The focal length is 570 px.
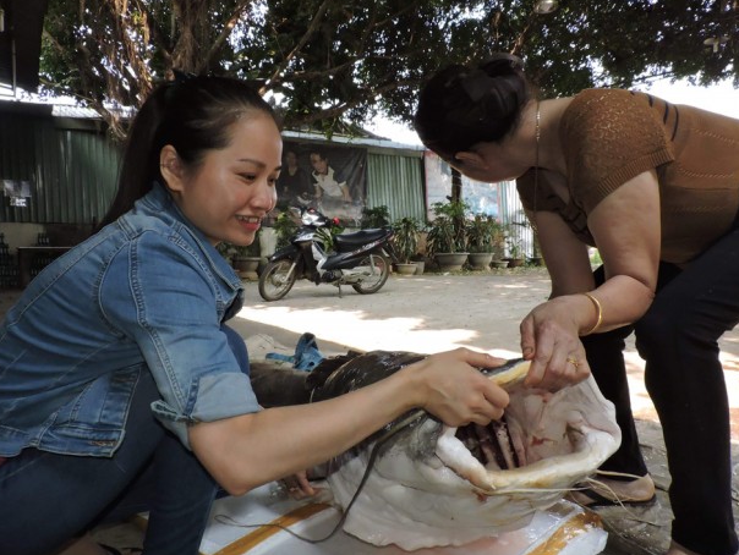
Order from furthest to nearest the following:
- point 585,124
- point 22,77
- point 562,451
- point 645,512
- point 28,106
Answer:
point 28,106, point 22,77, point 645,512, point 585,124, point 562,451

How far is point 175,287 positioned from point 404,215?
545 inches

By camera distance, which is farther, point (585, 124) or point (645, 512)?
point (645, 512)

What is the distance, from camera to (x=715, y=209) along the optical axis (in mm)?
1564

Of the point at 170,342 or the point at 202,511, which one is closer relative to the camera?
the point at 170,342

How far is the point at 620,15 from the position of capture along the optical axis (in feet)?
28.4

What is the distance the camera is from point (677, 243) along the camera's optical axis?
1667 mm

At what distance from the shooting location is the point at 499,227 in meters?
14.9

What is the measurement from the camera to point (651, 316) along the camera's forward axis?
1424mm

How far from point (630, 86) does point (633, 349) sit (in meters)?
7.27

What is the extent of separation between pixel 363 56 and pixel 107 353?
7794mm

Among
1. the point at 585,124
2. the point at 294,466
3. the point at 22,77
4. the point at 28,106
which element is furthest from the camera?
the point at 28,106

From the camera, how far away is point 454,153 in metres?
1.78

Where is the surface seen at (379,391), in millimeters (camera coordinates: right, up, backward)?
(19, -214, -1064)

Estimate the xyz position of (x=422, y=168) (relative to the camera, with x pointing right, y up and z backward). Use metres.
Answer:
(1.41, 2.91, -15.17)

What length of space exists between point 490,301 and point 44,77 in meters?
9.04

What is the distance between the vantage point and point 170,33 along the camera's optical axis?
6829 millimetres

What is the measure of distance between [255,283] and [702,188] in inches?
385

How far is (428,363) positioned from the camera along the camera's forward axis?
3.59ft

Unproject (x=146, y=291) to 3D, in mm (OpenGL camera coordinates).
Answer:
(-429, -27, -1091)

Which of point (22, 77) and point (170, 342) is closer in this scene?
point (170, 342)

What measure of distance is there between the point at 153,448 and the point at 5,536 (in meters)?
0.32

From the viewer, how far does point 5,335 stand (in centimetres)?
125
